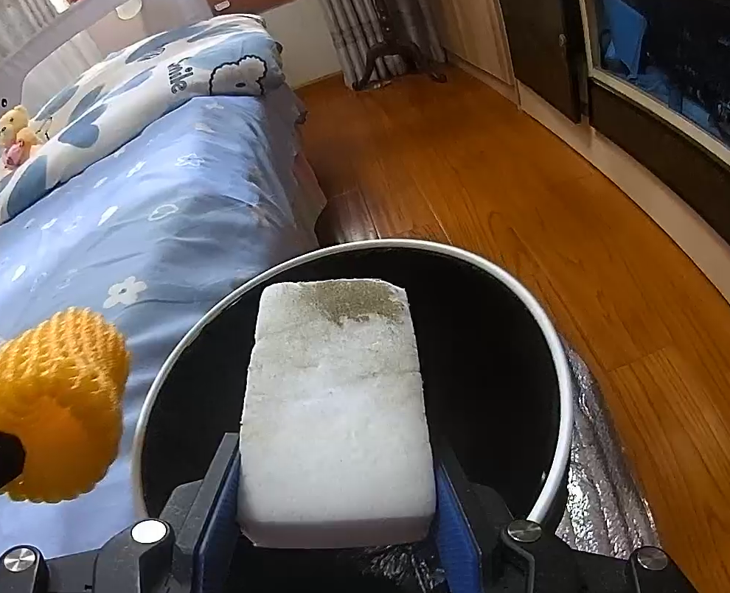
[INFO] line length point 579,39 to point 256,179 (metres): 0.908
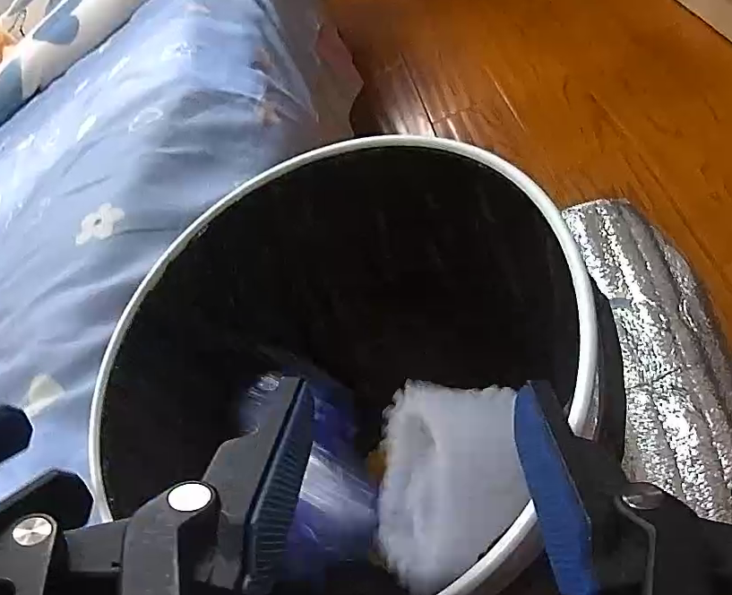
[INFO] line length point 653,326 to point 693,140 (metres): 0.517
